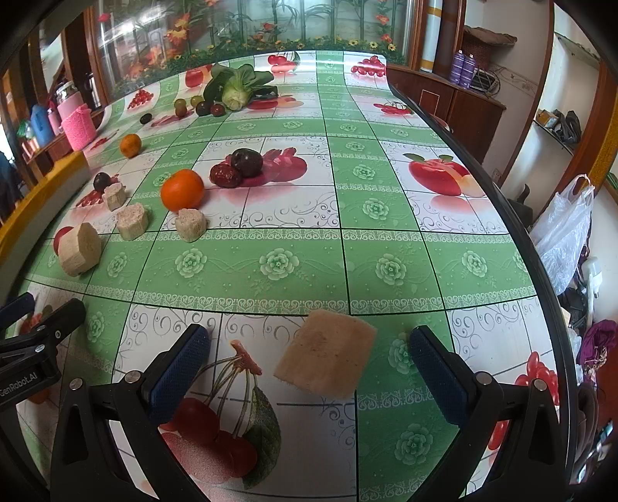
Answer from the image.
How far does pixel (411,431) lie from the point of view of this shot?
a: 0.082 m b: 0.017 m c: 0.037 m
a
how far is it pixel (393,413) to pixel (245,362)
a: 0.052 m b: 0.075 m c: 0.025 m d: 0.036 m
b
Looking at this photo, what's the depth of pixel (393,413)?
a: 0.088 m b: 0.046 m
a
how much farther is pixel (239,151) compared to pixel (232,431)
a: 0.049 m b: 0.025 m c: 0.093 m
c
